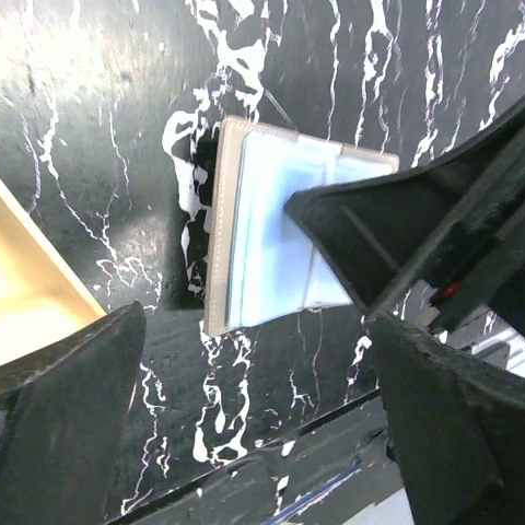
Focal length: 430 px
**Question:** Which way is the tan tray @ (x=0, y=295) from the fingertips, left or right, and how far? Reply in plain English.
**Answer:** Close to 10.3 cm left.

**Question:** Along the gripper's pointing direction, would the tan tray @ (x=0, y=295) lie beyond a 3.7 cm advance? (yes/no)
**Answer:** no

